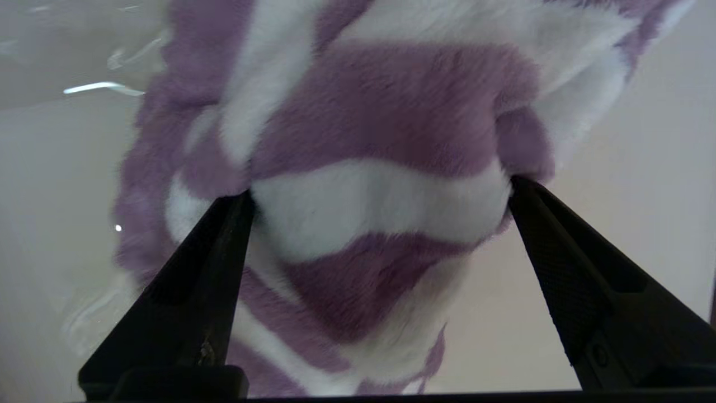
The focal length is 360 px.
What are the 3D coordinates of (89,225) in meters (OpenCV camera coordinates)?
(-0.116, 0.009, 0.154)

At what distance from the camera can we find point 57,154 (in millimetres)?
141

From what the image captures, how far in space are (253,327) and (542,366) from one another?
181mm

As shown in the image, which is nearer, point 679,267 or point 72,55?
point 72,55

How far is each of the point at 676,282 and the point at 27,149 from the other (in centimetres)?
33.4

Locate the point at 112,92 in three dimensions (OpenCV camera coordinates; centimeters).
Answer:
(-9.1, -4.1, 13.1)

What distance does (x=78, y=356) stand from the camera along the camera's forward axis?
173 millimetres

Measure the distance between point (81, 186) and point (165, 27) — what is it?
75 mm

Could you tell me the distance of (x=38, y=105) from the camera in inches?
5.26

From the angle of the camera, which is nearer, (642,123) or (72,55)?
(72,55)

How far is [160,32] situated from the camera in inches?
4.88

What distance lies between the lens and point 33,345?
0.169 meters

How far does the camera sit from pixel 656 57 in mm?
169

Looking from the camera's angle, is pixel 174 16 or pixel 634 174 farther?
pixel 634 174

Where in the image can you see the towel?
(386, 106)

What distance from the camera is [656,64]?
169 millimetres

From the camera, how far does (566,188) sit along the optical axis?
0.183m

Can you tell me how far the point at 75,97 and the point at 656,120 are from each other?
25.9cm
